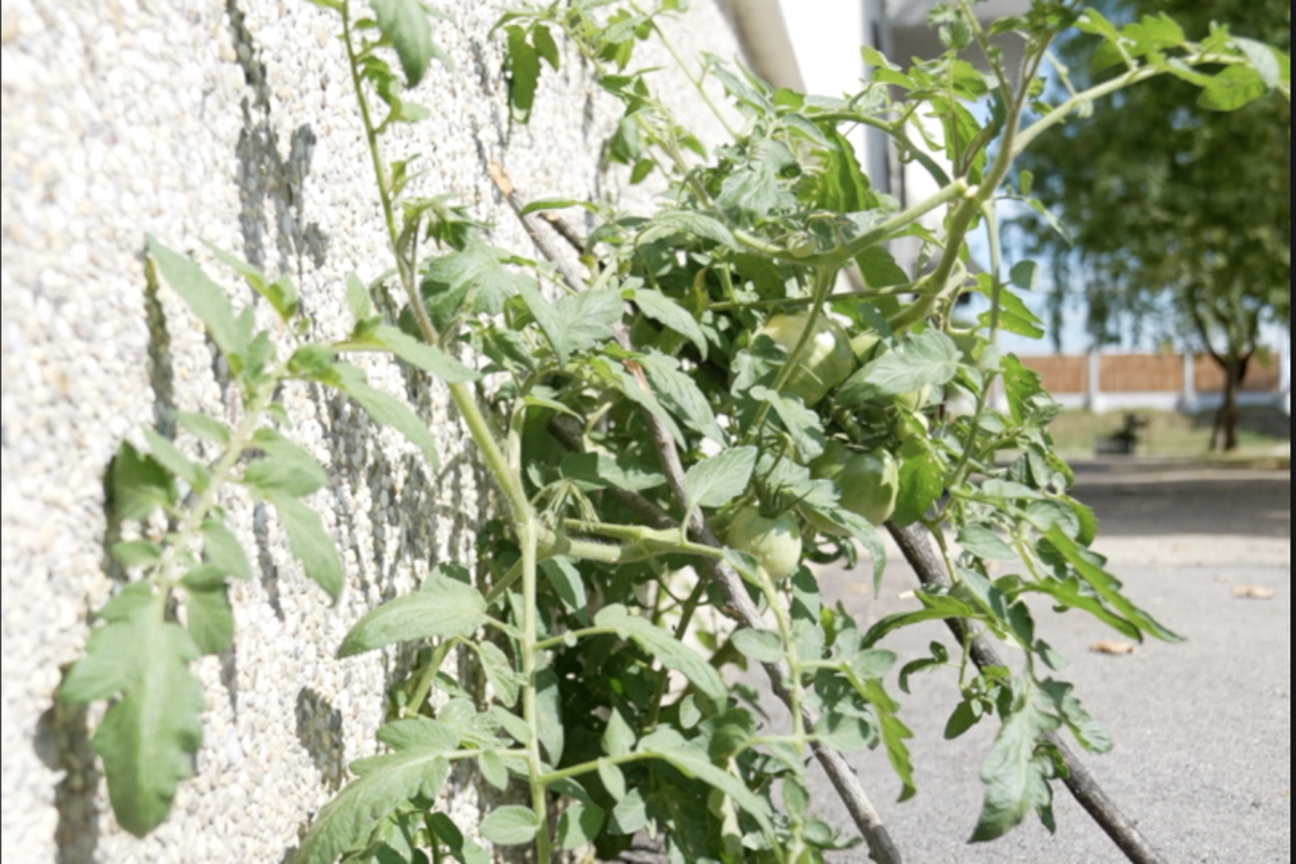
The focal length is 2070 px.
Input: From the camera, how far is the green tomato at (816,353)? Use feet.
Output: Roughly 4.4 feet.
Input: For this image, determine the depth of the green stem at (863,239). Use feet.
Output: Roughly 4.0 feet.
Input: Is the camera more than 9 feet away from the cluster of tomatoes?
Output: No.
